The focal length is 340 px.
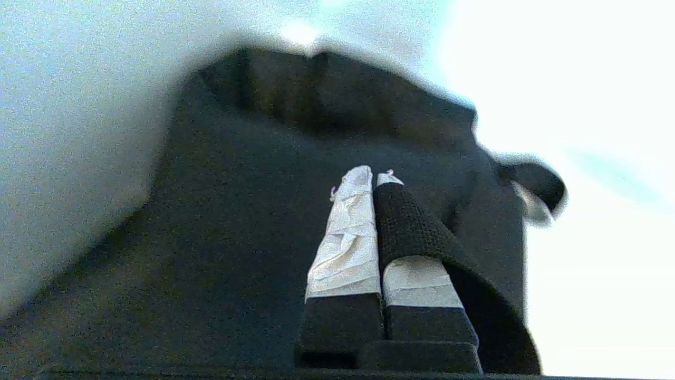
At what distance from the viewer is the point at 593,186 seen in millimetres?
428

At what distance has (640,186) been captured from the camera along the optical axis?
0.457m

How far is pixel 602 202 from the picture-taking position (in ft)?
1.367

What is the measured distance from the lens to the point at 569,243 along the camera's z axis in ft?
1.211

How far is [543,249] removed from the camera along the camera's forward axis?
1.161 ft

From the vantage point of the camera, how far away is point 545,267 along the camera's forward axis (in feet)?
1.129

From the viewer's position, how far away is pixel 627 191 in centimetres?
44.3

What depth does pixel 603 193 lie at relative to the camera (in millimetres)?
426
